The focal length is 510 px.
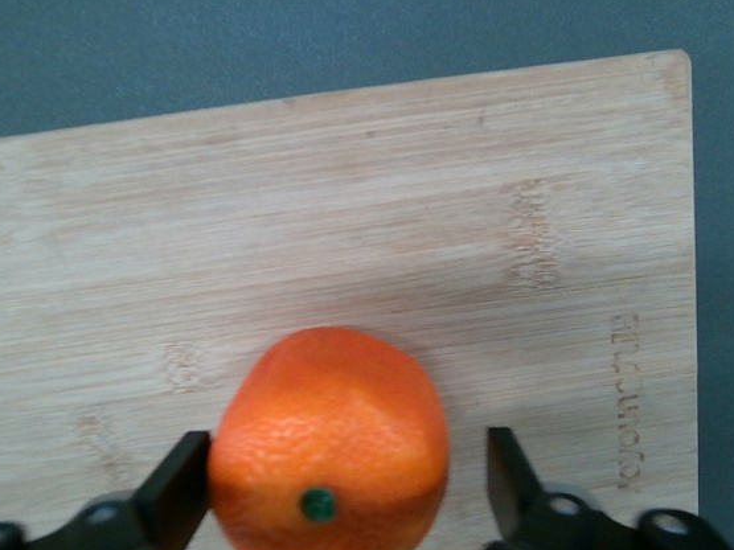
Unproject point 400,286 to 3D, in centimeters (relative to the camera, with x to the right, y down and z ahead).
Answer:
(1.1, 0.4, 17.3)

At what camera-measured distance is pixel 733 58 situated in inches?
6.69

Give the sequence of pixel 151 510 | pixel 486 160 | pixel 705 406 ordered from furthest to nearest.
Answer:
pixel 705 406
pixel 486 160
pixel 151 510

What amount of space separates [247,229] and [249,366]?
4.8 cm

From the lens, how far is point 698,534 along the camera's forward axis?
0.093 m

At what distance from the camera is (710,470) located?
197 mm

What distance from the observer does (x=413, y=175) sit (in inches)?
6.54

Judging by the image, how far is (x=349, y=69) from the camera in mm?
171

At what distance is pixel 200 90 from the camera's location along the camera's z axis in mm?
172

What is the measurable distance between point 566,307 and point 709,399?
75mm

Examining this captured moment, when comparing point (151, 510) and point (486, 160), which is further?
point (486, 160)

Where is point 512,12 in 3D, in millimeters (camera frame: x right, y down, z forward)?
(48, -87, 168)

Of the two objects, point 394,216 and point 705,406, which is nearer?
point 394,216

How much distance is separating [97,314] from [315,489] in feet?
0.336

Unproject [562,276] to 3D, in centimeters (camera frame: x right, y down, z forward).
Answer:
(6.7, 0.1, 17.2)

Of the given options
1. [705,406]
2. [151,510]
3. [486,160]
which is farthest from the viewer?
[705,406]

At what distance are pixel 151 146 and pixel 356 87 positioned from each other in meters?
0.069

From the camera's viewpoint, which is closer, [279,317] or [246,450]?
[246,450]

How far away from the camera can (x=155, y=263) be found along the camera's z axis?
172mm

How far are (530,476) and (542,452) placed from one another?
0.071m

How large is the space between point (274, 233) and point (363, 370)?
58mm

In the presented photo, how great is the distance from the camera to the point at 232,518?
0.422ft

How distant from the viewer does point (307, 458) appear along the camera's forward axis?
12.2 cm
